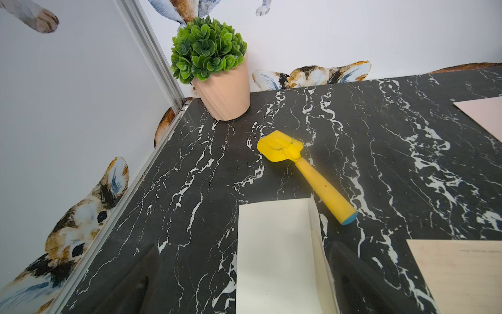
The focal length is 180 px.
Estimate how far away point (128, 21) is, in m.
0.427
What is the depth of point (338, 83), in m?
0.436
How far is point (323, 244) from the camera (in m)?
0.219
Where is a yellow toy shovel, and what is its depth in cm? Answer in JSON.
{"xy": [279, 147], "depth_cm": 30.1}
